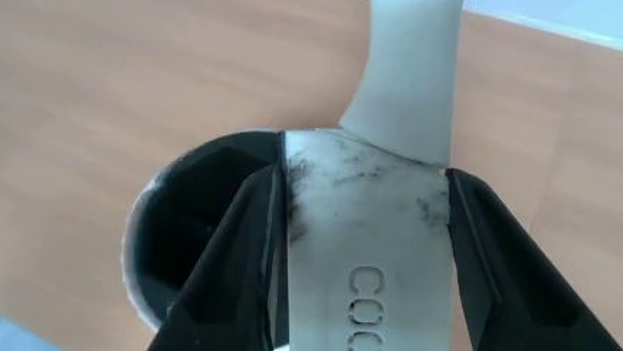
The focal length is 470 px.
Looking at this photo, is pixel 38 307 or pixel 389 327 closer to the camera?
pixel 389 327

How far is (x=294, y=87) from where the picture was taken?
638 millimetres

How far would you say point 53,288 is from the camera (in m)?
0.501

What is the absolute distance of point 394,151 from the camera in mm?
132

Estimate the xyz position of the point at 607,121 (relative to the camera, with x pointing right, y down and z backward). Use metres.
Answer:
(0.368, -0.067, -0.566)

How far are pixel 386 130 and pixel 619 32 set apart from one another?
0.607 m

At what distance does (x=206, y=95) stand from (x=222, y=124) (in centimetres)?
5.8

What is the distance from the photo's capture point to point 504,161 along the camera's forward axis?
54.1cm

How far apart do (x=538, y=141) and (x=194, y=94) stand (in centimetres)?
44.5

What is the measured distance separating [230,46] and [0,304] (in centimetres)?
43.2

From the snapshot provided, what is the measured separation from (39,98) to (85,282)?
30.7 cm

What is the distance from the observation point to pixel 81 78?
68.2 cm

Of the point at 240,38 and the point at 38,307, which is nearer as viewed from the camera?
the point at 38,307

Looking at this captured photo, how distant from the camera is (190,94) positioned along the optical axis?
646 millimetres

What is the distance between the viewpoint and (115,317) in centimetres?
47.7

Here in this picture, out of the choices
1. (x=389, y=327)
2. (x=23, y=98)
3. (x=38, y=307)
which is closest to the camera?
(x=389, y=327)

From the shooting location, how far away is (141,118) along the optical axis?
627 mm

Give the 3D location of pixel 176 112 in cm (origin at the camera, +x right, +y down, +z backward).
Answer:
(-17.7, -8.1, -62.9)

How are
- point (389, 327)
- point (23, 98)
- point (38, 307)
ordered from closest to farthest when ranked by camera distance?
point (389, 327) → point (38, 307) → point (23, 98)

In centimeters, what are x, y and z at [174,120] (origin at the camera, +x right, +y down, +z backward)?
(-17.7, -7.1, -62.1)

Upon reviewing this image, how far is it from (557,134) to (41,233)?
0.618 metres

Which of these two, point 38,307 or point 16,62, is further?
point 16,62

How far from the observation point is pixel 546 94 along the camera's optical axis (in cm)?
59.2
